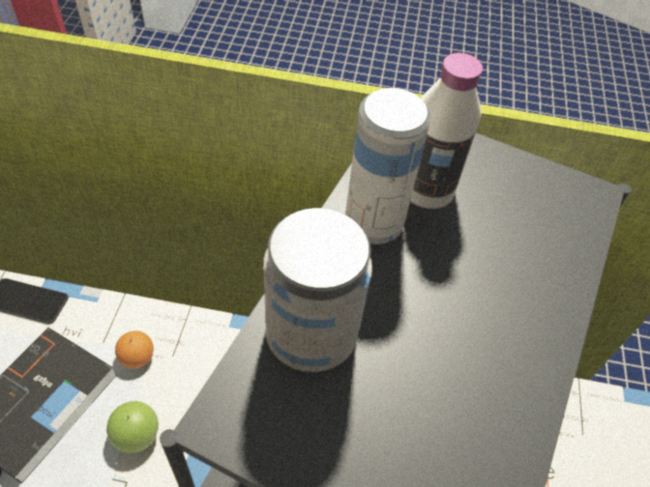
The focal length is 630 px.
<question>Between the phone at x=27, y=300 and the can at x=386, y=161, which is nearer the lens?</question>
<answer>can</answer>
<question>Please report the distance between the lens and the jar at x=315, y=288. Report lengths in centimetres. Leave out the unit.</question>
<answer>38.7</answer>
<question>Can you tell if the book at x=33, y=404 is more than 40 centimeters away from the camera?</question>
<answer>Yes.</answer>
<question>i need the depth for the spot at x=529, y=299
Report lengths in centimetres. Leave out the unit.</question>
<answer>52.8</answer>
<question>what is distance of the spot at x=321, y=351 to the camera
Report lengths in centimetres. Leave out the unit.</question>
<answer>44.5</answer>
